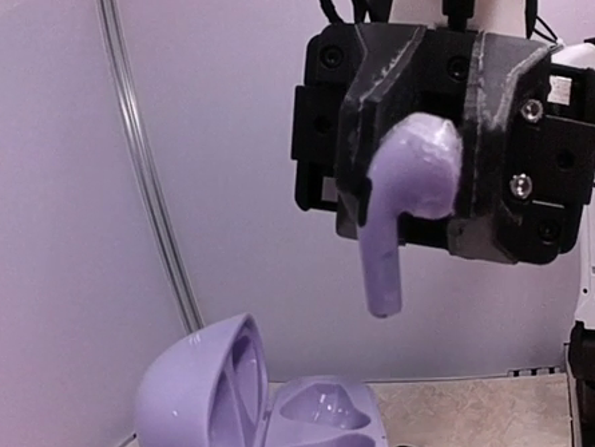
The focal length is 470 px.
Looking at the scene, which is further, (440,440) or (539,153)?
(440,440)

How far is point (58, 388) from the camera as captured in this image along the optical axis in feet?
2.238

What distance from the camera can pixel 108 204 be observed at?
0.860 metres

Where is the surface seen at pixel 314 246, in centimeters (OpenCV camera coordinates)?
(3.1, 4.1, 83.4)

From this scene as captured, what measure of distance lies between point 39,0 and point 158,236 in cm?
54.1

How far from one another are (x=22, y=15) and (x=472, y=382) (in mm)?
998

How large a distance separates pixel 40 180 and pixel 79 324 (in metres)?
0.258

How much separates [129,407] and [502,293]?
69.7 cm

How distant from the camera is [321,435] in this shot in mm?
73

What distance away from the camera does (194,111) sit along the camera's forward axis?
871mm

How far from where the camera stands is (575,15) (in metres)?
0.553

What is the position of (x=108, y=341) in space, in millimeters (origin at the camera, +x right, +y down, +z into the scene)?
(-347, 212, 801)

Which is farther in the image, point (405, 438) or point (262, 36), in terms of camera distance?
point (262, 36)

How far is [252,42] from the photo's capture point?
0.785 metres

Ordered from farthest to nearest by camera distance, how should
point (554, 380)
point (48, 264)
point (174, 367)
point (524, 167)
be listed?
1. point (48, 264)
2. point (554, 380)
3. point (524, 167)
4. point (174, 367)

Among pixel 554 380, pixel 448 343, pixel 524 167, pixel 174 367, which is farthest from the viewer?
pixel 448 343

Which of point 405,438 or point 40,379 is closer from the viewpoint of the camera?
point 405,438

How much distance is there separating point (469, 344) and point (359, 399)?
752 mm

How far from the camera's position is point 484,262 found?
708 millimetres

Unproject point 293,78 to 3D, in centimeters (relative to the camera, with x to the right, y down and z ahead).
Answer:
(-0.8, -25.2, 79.7)

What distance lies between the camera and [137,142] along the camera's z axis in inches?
36.58

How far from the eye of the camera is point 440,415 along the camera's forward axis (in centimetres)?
61.5
